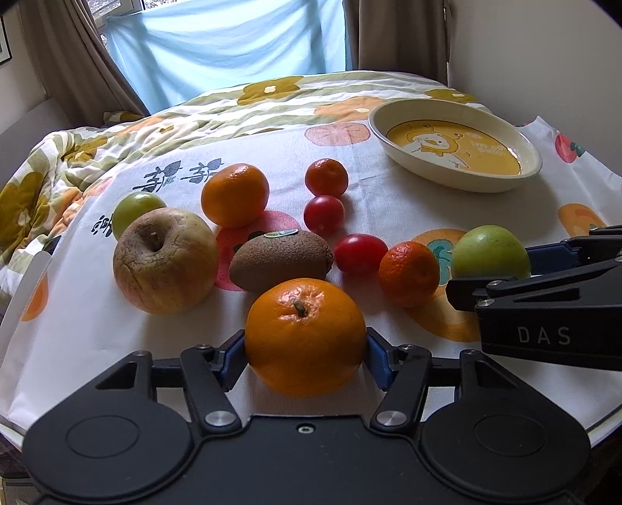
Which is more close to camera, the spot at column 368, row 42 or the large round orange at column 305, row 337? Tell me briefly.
Going with the large round orange at column 305, row 337.
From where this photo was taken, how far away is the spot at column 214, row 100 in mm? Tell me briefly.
It's about 1054 mm away.
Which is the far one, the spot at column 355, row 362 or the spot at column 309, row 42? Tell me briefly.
The spot at column 309, row 42, by depth.
